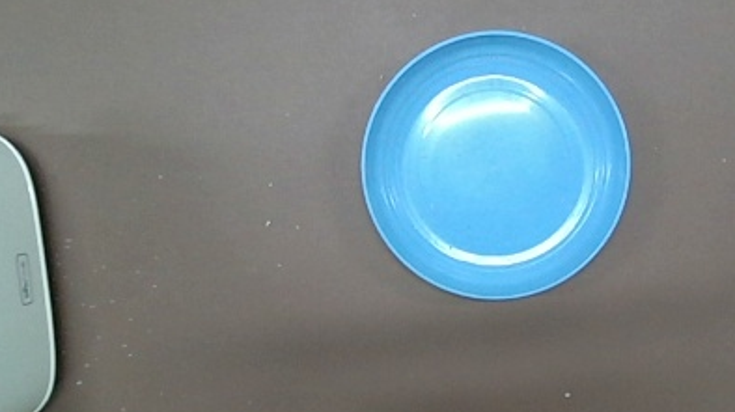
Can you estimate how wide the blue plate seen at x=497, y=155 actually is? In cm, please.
about 19.7 cm
